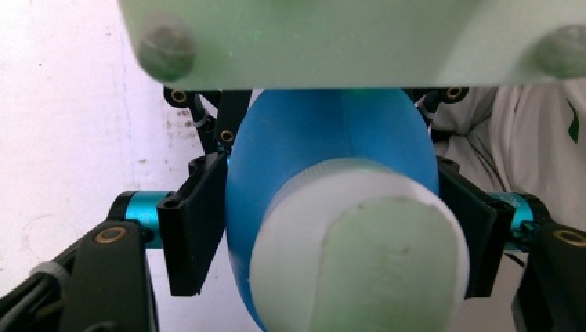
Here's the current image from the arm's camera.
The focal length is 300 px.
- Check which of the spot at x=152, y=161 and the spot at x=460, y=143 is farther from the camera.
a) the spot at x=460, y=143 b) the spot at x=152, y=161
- a
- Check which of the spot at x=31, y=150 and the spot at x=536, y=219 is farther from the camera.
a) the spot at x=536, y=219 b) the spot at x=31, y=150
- b
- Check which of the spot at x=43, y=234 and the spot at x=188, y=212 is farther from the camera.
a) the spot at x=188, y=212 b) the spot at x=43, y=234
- b
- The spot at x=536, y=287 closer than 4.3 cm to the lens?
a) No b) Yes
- a
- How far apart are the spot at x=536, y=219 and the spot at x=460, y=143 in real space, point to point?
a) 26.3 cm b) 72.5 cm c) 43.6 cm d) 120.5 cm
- c
